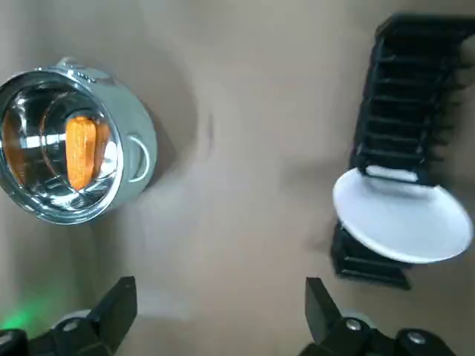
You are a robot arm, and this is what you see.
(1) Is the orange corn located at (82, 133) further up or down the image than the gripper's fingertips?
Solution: Up.
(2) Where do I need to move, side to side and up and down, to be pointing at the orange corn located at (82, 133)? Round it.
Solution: 25 cm to the left, 9 cm up.
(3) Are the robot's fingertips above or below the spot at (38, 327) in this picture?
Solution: Above.
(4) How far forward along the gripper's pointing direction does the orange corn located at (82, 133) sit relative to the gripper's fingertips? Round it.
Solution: 33 cm.
